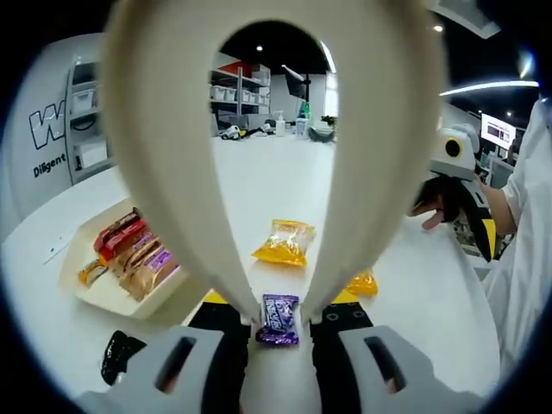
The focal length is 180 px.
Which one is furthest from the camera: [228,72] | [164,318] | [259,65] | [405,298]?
[259,65]

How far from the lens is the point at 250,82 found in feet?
10.390

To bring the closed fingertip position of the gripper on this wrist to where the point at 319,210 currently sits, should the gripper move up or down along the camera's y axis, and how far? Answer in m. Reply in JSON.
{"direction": "up", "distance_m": 0.045}

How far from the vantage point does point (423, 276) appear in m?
0.140

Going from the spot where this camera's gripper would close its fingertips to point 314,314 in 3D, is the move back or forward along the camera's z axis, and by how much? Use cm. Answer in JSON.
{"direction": "back", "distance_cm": 5.8}

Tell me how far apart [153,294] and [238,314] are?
69 mm

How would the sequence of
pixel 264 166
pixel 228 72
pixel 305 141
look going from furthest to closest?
pixel 228 72 > pixel 305 141 > pixel 264 166

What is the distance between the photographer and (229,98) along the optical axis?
2.742 meters

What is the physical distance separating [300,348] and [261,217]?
6.74 inches

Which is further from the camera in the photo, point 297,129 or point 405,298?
point 297,129

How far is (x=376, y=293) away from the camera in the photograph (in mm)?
119

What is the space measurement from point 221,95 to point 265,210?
309.8cm

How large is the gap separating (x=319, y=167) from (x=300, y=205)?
0.796ft

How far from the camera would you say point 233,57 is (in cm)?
293.1

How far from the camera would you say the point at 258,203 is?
0.279m

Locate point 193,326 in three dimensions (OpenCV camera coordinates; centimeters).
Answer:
(-3.8, 5.3, 6.1)

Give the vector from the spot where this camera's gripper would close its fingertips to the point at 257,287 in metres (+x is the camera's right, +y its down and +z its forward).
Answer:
(-0.016, 0.017, 0.016)

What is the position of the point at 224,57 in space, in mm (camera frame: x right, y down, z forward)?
(-1160, -3123, 2730)

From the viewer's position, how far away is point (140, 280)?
10.4 cm

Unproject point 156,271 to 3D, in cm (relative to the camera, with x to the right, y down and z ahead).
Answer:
(-9.8, 5.1, 11.4)

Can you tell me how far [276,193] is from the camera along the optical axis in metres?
0.313

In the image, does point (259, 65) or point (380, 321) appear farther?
point (259, 65)

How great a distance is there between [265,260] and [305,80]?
2.176 meters

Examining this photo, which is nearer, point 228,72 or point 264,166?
point 264,166

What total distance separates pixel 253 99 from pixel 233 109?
0.636 meters

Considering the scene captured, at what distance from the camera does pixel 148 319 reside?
0.092 meters

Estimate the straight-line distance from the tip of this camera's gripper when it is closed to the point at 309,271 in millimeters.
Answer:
45
